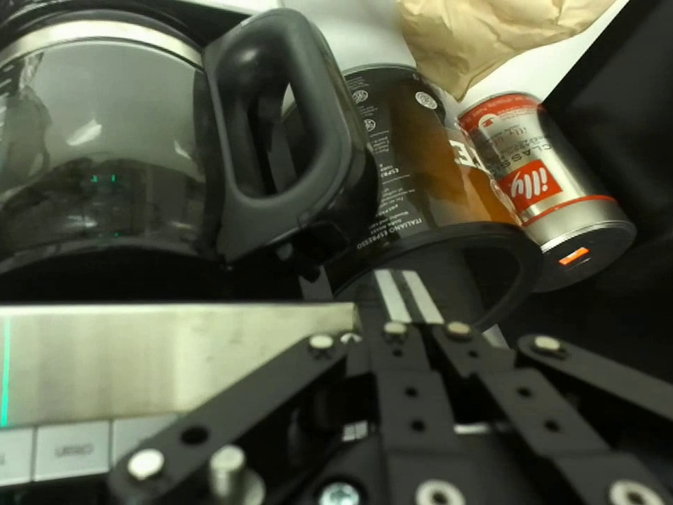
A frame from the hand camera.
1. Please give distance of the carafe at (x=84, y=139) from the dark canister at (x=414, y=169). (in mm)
188mm or so.
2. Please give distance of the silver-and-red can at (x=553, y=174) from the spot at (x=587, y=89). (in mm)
85mm or so.
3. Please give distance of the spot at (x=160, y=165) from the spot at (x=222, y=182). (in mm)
27mm or so.
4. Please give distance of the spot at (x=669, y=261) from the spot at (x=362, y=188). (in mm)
299mm or so.
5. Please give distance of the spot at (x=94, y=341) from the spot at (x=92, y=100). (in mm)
126mm or so.
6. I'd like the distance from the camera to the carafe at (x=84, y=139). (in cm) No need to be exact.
Somewhere near 20cm.
